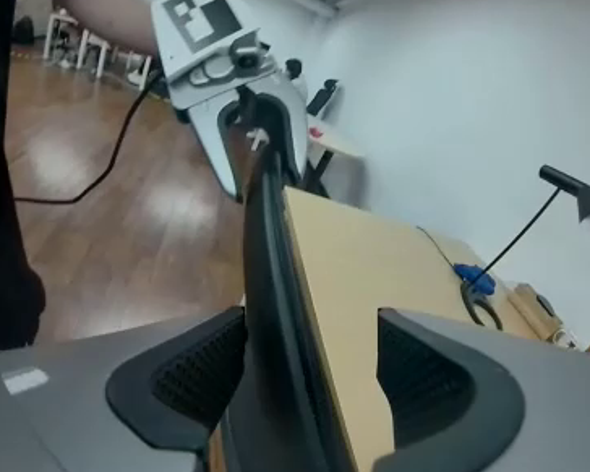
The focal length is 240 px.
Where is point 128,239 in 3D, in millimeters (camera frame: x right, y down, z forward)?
(-891, 45, 1202)

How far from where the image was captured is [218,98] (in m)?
0.188

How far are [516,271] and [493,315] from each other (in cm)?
46.2

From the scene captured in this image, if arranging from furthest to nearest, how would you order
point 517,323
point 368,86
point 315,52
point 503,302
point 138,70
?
1. point 315,52
2. point 138,70
3. point 368,86
4. point 503,302
5. point 517,323

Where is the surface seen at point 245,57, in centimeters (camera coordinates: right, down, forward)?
(-4.4, -14.5, 16.7)

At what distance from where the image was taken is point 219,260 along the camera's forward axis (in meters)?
1.414

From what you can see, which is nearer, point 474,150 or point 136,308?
point 136,308

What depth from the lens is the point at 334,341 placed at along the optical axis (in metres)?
0.392

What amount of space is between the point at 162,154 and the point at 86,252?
1.192m

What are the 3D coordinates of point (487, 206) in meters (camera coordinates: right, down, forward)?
(0.988, -0.115, 1.049)

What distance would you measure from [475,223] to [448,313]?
81.2 cm

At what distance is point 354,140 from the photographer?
7.556ft

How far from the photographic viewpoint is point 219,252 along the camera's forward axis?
1460mm

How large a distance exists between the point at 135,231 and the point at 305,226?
1.119 metres

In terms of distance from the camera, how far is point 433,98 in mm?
1396

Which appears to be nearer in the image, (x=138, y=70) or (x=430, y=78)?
(x=430, y=78)

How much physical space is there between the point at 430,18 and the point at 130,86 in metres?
3.795

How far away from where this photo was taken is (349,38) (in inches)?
106.80

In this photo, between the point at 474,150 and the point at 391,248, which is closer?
the point at 391,248

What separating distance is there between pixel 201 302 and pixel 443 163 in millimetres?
1583

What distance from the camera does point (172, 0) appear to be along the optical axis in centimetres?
13.3

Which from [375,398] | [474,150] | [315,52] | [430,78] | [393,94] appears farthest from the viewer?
[315,52]

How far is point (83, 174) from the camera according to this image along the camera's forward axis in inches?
52.05
